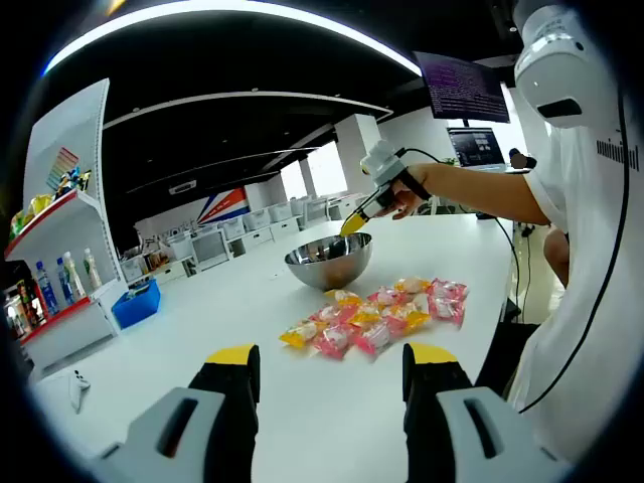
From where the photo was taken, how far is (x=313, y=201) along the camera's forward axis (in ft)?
9.82

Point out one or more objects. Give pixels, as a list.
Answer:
- bowl (328, 261)

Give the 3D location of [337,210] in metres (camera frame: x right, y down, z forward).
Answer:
(0.118, -0.528, 3.250)

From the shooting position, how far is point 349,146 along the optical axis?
4327 mm

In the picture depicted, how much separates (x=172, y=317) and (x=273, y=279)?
0.36 meters

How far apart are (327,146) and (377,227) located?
186.40 inches

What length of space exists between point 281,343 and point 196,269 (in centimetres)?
224.8

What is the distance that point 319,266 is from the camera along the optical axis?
15.01 inches

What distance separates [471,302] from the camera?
0.27 metres

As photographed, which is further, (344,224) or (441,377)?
(344,224)

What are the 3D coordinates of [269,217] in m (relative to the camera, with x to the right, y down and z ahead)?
(-0.781, -0.350, 2.641)

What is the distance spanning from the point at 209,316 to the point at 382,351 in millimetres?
438

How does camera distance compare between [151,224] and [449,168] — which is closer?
[449,168]

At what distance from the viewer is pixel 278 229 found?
2.68 metres

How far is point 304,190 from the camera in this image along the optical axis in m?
5.61

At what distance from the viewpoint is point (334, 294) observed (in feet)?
1.25

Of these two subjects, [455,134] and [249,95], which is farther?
[249,95]

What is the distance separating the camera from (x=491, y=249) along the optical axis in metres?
0.41
